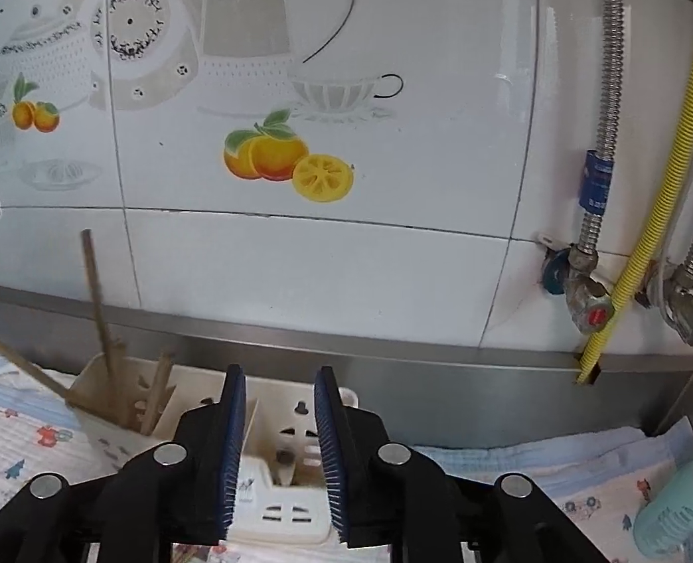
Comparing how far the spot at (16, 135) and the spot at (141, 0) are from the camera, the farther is the spot at (16, 135).
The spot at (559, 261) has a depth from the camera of 12.1 inches.
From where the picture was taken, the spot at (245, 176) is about 11.8 inches away.
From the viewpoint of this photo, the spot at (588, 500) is 12.9 inches away.
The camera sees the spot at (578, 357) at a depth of 14.1 inches.
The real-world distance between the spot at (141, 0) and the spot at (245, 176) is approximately 6.6 inches.
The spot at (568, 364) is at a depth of 13.8 inches.
